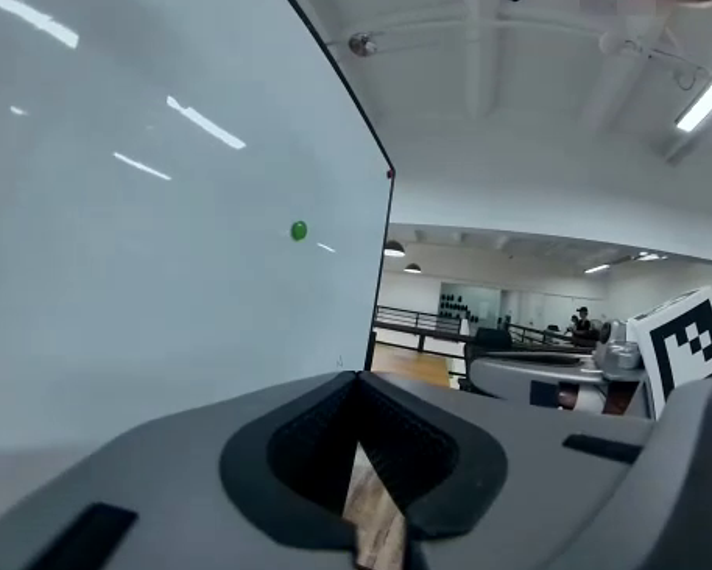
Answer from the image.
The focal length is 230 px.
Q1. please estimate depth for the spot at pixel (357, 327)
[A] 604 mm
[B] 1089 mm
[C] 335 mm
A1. [A] 604 mm

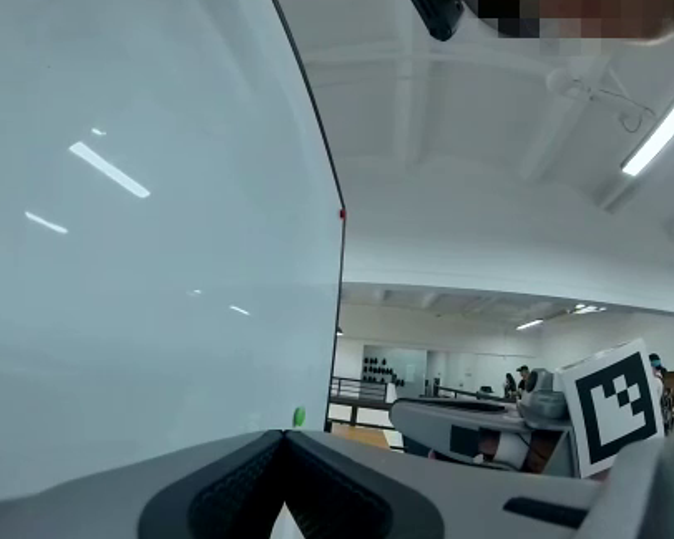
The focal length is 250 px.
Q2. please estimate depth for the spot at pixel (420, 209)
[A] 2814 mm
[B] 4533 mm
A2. [A] 2814 mm

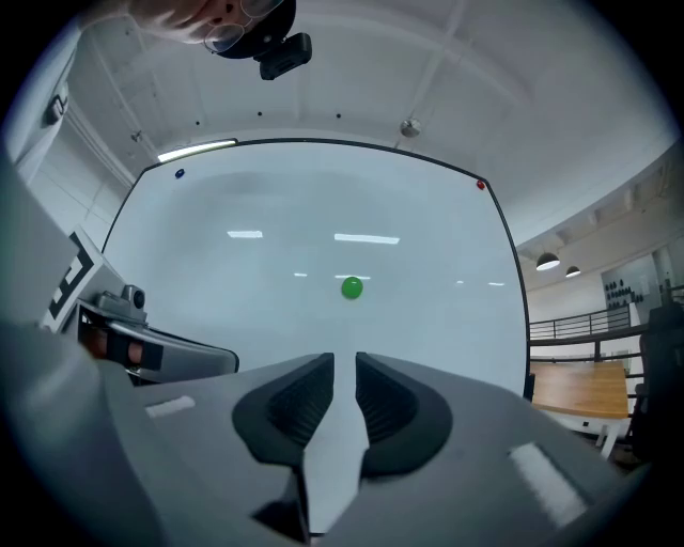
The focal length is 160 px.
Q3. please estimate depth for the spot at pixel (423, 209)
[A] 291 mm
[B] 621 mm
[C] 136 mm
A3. [A] 291 mm

